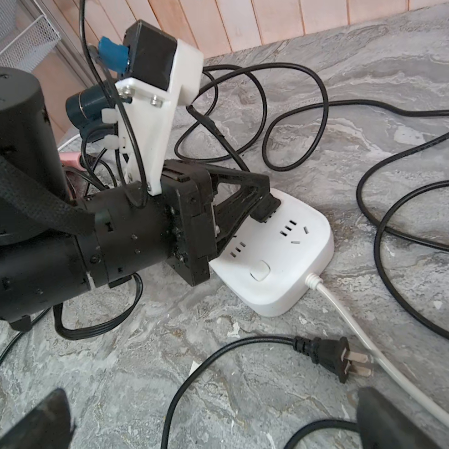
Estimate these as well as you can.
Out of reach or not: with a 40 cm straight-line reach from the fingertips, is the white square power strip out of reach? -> no
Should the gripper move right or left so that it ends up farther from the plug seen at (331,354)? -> left
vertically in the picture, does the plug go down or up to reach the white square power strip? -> up
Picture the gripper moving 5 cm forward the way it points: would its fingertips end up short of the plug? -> yes
